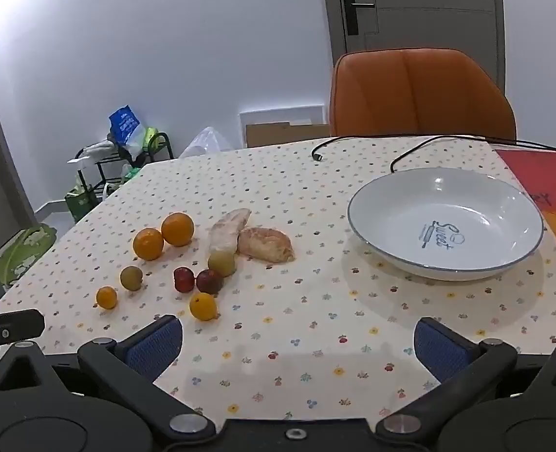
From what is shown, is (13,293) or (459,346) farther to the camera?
(13,293)

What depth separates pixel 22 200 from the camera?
7.620 ft

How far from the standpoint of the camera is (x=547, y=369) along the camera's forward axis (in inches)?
2.41

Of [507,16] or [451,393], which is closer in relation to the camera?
[451,393]

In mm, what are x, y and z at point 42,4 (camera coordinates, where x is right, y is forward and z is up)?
(-1605, 1722, 1487)

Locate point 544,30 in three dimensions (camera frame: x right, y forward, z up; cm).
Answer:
(101.1, 97.0, 76.7)

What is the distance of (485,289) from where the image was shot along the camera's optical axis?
288mm

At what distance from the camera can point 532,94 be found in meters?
1.21

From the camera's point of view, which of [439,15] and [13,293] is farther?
[439,15]

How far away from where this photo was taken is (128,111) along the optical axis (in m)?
1.94

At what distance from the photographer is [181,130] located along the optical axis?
2.02 meters

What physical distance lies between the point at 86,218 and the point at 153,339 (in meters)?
0.55

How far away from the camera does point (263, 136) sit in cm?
187.5

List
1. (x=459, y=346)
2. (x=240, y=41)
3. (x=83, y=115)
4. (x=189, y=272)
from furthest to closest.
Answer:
(x=83, y=115) → (x=240, y=41) → (x=189, y=272) → (x=459, y=346)

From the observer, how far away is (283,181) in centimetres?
54.9

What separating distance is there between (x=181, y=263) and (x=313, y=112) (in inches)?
60.87

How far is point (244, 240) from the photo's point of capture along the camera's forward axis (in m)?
0.40

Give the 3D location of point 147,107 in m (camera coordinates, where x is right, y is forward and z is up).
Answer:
(-0.779, 1.985, 0.703)

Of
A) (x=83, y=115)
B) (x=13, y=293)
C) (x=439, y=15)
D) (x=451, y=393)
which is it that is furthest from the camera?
(x=83, y=115)

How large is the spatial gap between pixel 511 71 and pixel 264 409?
182.1 centimetres

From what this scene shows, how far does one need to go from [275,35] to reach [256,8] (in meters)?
0.18

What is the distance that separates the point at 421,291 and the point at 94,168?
2382 millimetres

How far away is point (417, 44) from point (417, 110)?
1008mm
